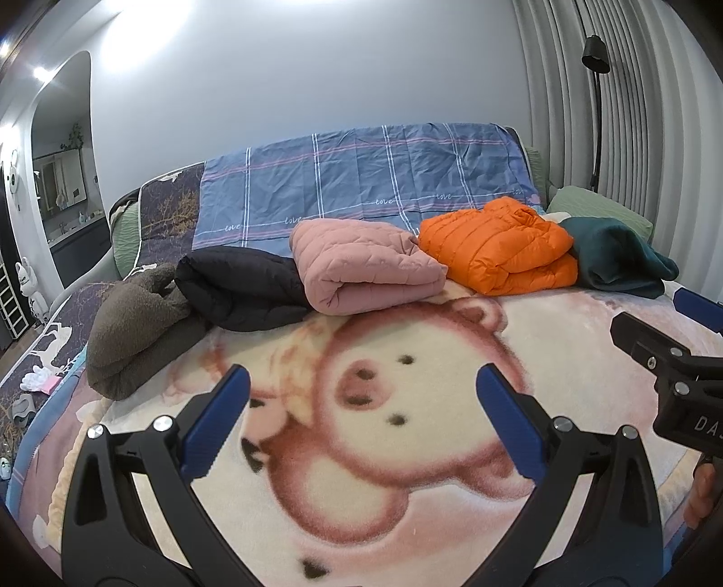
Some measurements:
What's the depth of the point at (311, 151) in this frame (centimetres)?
109.0
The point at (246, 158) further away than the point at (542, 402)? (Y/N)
Y.
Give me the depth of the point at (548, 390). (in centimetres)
25.0
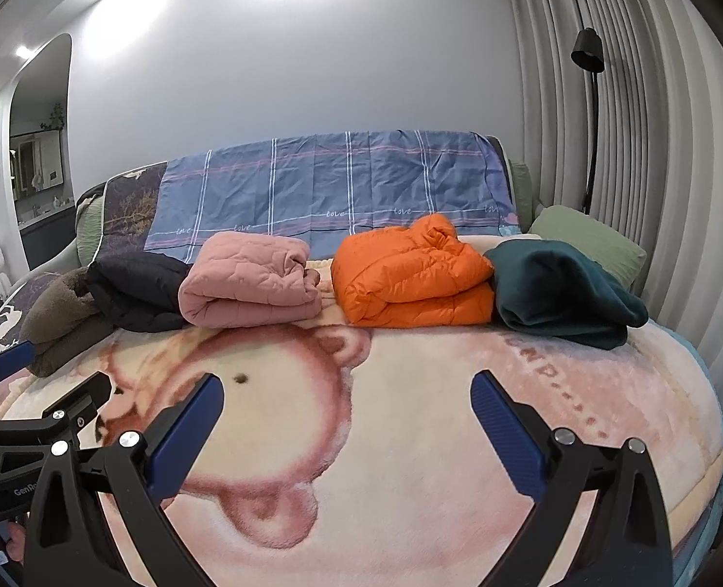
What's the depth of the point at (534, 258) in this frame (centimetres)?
34.2
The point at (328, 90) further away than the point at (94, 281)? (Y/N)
Y.
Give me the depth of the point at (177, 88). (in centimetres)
102.3
